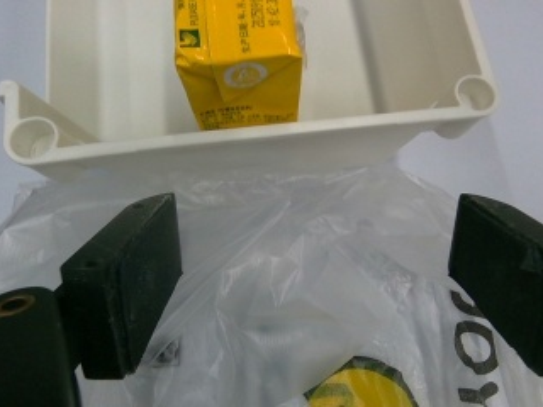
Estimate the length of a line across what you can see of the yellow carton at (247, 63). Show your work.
Real size ≈ 3.9 cm
Edges: (175, 65), (301, 62)
Size in the image = √((301 − 175)² + (65 − 62)²) = 126 px
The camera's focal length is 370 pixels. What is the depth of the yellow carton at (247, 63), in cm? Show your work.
Distance = focal length × real size ÷ size in the image = 370 × 3.9 ÷ 126 = 11.5 cm
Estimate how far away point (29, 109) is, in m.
0.142
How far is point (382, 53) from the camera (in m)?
0.236
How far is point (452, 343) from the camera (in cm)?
19.5
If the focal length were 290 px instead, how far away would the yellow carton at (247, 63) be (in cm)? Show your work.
Distance = focal length × real size ÷ size in the image = 290 × 3.9 ÷ 126 = 9.0 cm
